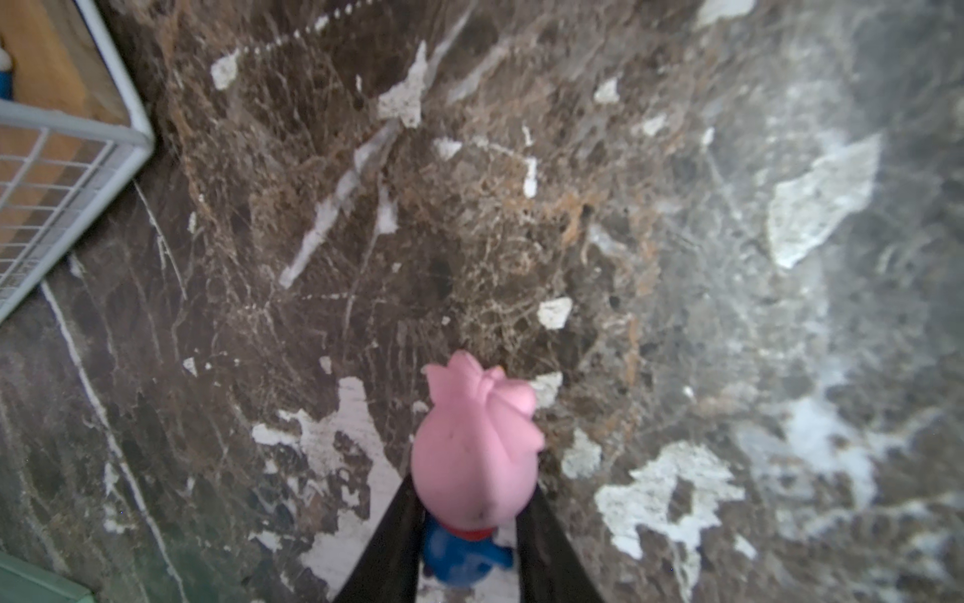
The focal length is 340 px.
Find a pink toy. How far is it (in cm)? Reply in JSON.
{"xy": [470, 486], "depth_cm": 7.0}
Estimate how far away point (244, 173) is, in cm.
10.1
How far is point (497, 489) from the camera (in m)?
0.07
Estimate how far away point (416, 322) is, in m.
0.09
